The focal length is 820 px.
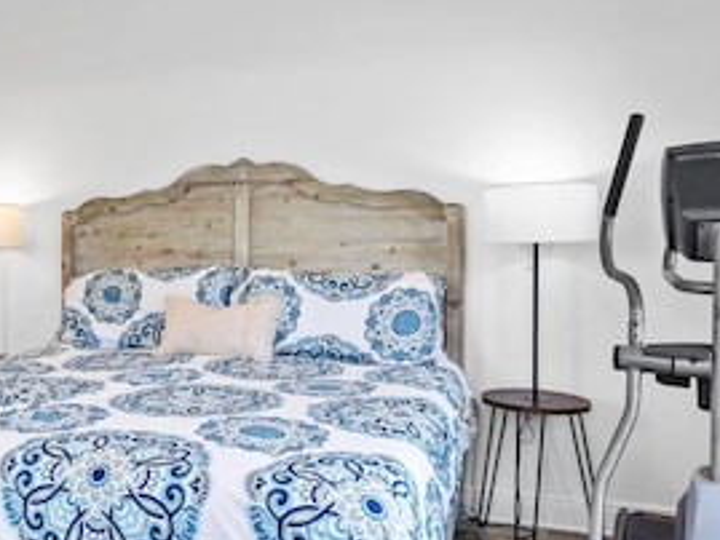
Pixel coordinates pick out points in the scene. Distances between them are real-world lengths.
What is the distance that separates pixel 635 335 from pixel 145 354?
1952 millimetres

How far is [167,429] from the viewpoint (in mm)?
1910

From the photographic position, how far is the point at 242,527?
1.62m

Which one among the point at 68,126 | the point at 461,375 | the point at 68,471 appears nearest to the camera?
the point at 68,471

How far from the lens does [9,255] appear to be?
13.4ft

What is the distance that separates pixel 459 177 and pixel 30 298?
2220 millimetres

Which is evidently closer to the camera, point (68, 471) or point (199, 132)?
point (68, 471)

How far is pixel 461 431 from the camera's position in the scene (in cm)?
284

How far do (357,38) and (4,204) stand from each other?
77.1 inches

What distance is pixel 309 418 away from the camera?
6.95ft

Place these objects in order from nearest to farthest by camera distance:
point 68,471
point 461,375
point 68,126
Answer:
point 68,471 < point 461,375 < point 68,126

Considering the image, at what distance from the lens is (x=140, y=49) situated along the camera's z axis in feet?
12.9

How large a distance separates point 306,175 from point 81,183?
1.18m

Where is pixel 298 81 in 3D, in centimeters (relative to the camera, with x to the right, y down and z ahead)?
(-30, -87, 382)

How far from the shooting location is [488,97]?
12.1 ft

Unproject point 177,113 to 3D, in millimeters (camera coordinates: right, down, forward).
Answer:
(-894, -761, 3911)

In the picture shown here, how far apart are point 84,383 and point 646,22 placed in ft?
8.61

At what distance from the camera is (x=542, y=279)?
3.65 meters

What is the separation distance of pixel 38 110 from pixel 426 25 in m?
1.97

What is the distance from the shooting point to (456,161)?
3.72 meters

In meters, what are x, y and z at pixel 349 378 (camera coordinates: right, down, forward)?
(-0.05, 0.37, 2.82)

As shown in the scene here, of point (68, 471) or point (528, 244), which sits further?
point (528, 244)

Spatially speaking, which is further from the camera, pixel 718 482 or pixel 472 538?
pixel 472 538
